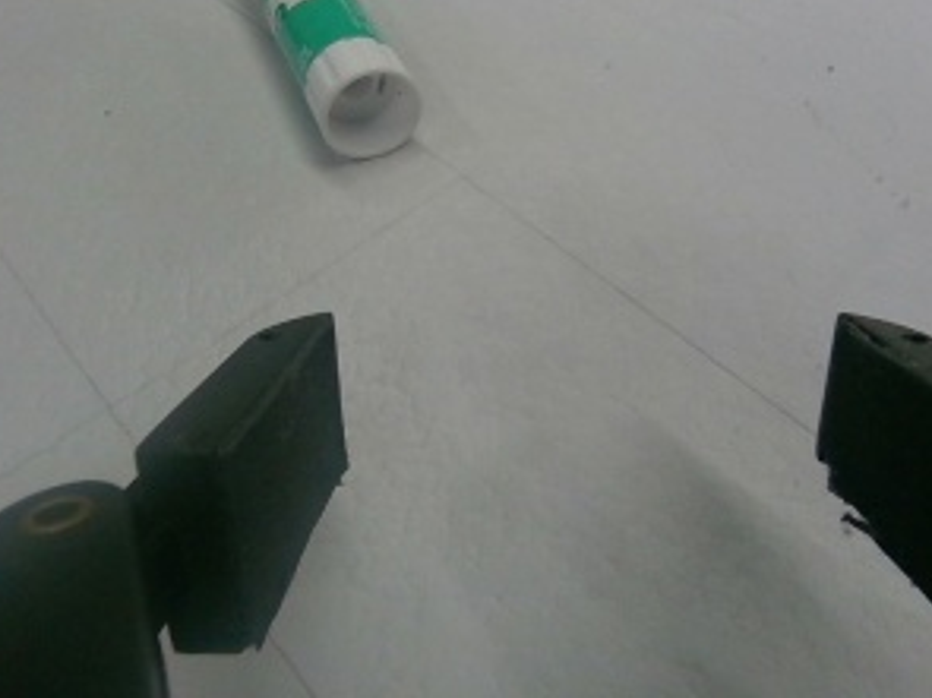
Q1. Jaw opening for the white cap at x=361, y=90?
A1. About 0.9 in

